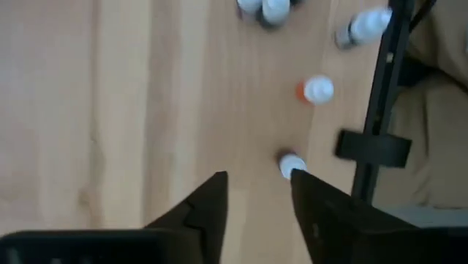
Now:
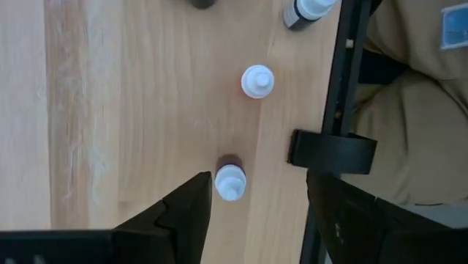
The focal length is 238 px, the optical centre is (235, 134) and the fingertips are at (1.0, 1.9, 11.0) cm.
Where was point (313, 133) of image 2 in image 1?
[356, 133]
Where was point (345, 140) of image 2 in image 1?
[383, 139]
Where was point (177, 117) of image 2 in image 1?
[245, 117]
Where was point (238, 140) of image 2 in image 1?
[294, 136]
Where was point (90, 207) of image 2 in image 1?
[171, 186]
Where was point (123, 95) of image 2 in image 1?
[204, 99]
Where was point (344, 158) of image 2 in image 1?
[382, 154]
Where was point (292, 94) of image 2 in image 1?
[340, 101]
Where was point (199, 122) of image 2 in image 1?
[263, 120]
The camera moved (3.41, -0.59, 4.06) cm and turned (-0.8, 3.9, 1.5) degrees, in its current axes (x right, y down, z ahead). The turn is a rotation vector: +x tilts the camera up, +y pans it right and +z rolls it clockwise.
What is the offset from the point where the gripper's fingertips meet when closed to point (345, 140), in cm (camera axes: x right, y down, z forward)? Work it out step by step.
Same point in image 1: (383, 139)
Lens distortion: small, but the point shifts too little to triangulate reliably
Depth ≈ 16.0 cm
Right of the camera = (x - centre x) × depth / focal length = (345 - 235) × 16.0 / 238 = 7.4 cm
Down from the camera = (y - centre y) × depth / focal length = (140 - 134) × 16.0 / 238 = 0.4 cm
Offset = (right, down, depth) - fingertips = (7.4, 0.4, 16.0) - (1.0, 1.9, 11.0) = (6.4, -1.5, 5.0) cm
Between the fingers? no
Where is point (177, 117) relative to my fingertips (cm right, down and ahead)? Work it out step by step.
Same point in image 1: (245, 117)
Lens distortion: small
Without the rotation = (245, 117) rotated by (0.8, -3.9, -1.5) degrees = (228, 114)
Parallax in x = 228 - 177 = 51 px
Pixels from centre = 228 - 235 = -7 px
Depth = (focal length × move right - pixels from centre × move ahead) / parallax = (238 × 3.41 - (-7) × 4.06) / 51 = (811.58 - (-28.42)) / 51 = 840 / 51 = 16.5 cm
Right of the camera = (x - centre x) × depth / focal length = (177 - 235) × 16.5 / 238 = -4.0 cm
Down from the camera = (y - centre y) × depth / focal length = (117 - 134) × 16.5 / 238 = -1.2 cm
Offset = (right, down, depth) - fingertips = (-4.0, -1.2, 16.5) - (1.0, 1.9, 11.0) = (-5.0, -3.1, 5.5) cm
Between the fingers? no
